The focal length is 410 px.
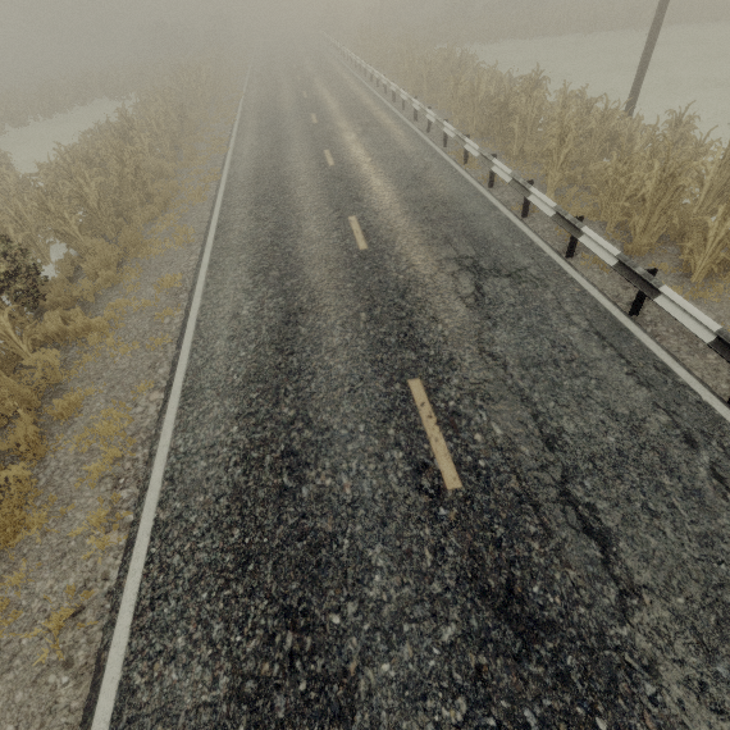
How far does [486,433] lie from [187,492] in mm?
3797

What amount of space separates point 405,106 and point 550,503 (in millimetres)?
19843

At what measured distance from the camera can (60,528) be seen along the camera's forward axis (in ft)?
16.7

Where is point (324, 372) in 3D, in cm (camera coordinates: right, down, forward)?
(-63, 10, 628)

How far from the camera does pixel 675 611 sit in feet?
12.3

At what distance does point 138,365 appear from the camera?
721cm

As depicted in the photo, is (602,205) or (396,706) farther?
(602,205)

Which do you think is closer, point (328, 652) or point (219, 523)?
point (328, 652)

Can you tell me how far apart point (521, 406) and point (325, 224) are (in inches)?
266

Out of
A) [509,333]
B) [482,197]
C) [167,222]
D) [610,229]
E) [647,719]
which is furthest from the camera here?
[167,222]

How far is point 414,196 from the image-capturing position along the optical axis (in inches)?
424

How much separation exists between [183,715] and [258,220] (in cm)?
993

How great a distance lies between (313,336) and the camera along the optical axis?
6.93 meters

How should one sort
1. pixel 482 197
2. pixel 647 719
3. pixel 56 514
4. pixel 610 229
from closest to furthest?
pixel 647 719, pixel 56 514, pixel 610 229, pixel 482 197

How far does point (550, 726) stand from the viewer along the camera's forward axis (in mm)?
3257

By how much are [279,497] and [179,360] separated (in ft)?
11.3

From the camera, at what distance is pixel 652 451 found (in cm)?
491

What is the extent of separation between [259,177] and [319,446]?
11000 mm

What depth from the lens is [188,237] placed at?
10.4m

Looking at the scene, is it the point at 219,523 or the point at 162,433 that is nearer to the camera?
the point at 219,523

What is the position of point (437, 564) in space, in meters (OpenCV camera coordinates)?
(0.71, 1.98, 4.16)

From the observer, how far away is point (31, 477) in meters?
5.68
